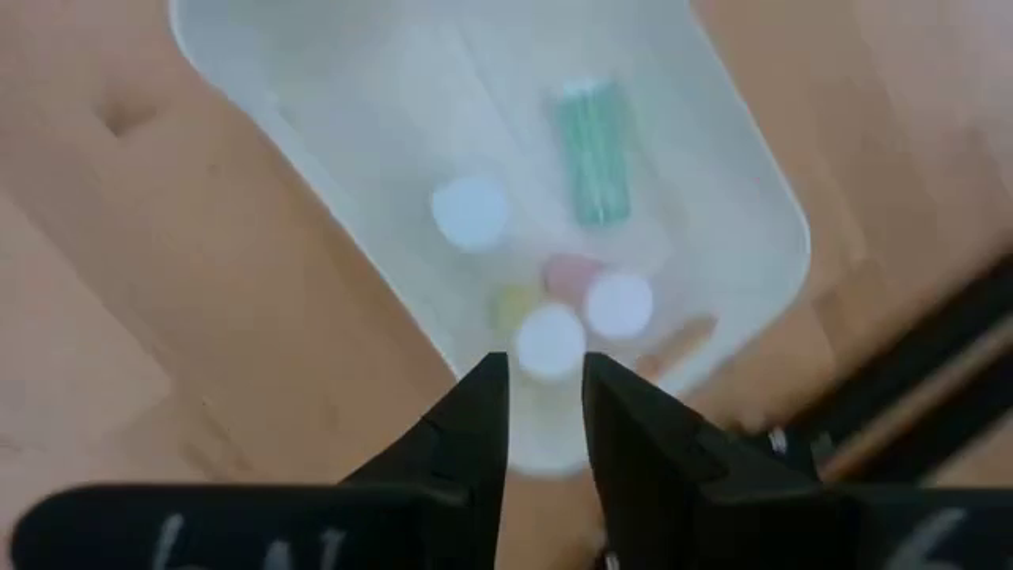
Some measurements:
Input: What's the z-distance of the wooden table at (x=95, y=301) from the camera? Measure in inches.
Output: 8.4 inches
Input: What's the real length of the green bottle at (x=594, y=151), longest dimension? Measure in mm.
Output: 67 millimetres
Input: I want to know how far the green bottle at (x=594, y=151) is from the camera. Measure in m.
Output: 0.244 metres
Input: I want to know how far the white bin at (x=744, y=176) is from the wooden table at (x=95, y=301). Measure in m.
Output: 0.305 metres
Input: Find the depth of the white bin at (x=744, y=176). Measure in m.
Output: 0.264 metres
